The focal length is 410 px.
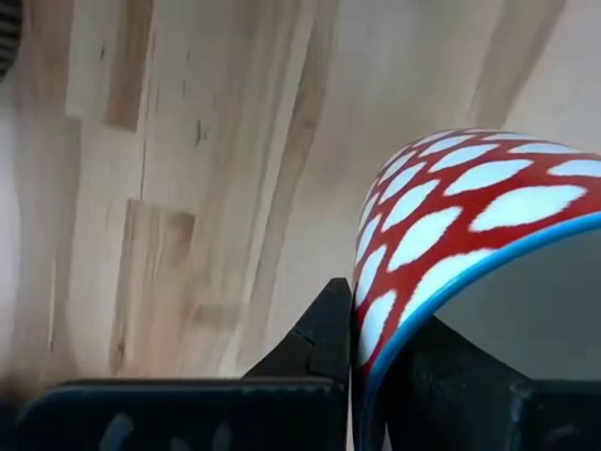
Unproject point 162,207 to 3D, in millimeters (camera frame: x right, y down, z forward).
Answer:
(-85, -11, 257)

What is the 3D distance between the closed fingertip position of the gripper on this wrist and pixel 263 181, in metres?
0.149

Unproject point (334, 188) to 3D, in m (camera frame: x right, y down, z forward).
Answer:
(0.021, -0.022, 0.240)

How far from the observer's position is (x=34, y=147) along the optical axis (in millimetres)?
258

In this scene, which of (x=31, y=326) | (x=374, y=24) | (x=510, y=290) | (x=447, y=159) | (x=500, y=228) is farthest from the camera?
(x=31, y=326)

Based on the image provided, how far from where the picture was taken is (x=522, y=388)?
36mm

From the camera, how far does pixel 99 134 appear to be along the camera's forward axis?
250 mm

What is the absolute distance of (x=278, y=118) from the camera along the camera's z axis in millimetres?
234

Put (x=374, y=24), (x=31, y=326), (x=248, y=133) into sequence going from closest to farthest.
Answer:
(x=374, y=24), (x=248, y=133), (x=31, y=326)

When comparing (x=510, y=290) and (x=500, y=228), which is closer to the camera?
(x=500, y=228)

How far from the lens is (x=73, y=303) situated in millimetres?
283

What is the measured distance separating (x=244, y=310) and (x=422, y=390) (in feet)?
0.710

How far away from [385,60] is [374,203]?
136 mm

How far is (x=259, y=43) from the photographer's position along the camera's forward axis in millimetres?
225

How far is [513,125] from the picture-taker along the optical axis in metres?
0.218

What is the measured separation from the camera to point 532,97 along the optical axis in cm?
21.3

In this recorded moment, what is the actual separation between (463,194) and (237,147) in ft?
0.606

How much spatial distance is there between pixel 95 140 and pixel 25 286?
11.6cm

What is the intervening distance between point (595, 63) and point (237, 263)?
0.762ft

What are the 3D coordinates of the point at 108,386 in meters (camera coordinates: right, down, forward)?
(-0.016, 0.014, 0.035)

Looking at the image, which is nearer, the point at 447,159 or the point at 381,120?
the point at 447,159

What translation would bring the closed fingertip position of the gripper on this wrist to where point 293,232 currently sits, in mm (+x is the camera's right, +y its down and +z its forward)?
(-21, -16, 142)

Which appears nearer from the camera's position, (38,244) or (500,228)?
(500,228)

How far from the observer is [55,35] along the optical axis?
239 mm

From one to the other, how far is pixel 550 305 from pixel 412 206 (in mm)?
64

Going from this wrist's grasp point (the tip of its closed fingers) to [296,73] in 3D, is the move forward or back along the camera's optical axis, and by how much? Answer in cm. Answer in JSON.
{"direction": "forward", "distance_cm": 11.8}

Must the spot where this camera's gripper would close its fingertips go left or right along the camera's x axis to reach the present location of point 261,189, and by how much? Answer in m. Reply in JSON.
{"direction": "left", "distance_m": 0.041}
